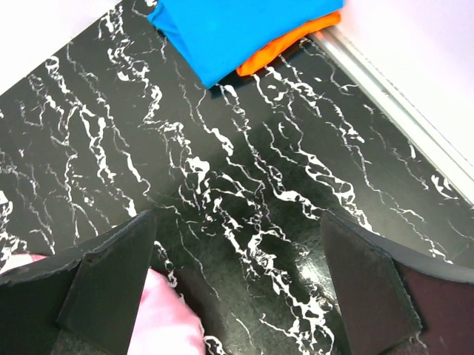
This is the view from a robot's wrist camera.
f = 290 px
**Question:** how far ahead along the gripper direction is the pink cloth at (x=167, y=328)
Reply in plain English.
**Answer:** The approach depth from the fingertips to the pink cloth at (x=167, y=328) is about 1.4 centimeters.

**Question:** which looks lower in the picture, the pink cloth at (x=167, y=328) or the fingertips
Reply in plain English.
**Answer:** The pink cloth at (x=167, y=328) is lower in the picture.

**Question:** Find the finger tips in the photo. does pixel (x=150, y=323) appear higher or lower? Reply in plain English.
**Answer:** Pixel (x=150, y=323) is lower in the photo.

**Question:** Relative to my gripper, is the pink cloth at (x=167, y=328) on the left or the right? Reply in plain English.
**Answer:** To center on the pink cloth at (x=167, y=328), the arm must translate left.

